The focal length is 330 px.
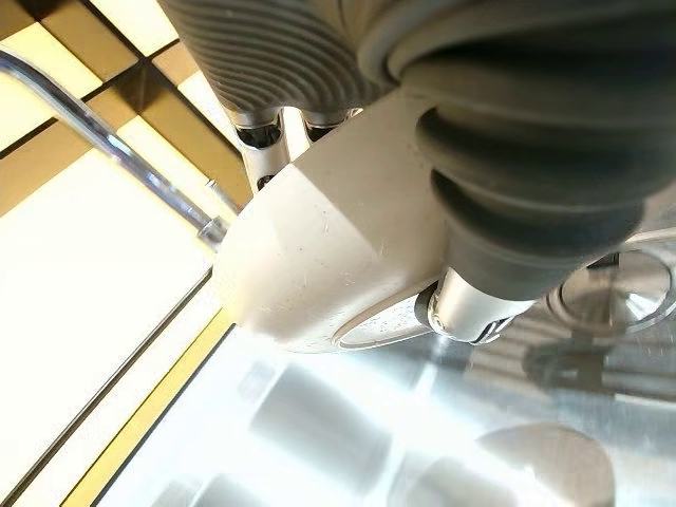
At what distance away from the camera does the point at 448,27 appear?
0.05 m

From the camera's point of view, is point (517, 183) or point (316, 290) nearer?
point (517, 183)

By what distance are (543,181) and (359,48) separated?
38 millimetres

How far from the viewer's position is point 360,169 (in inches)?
3.28

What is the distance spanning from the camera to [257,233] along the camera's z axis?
0.338ft

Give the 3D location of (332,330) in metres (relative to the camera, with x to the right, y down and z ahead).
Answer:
(-0.005, 0.020, 0.114)

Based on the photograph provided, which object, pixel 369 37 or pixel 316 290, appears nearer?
pixel 369 37

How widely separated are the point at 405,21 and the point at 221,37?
0.05 m

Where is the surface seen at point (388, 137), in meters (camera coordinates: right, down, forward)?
(0.010, -0.032, 0.079)

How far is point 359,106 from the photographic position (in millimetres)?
99

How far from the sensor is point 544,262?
6.4 cm

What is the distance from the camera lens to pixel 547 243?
0.06 metres

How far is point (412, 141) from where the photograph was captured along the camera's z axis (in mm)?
75

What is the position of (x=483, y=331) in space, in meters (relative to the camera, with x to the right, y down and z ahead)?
(0.042, 0.018, 0.102)

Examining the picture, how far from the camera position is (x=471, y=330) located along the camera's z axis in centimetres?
10.0

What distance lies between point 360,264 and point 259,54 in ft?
0.18

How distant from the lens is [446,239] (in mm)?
84

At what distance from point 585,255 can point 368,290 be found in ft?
0.17

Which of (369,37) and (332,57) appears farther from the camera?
(332,57)
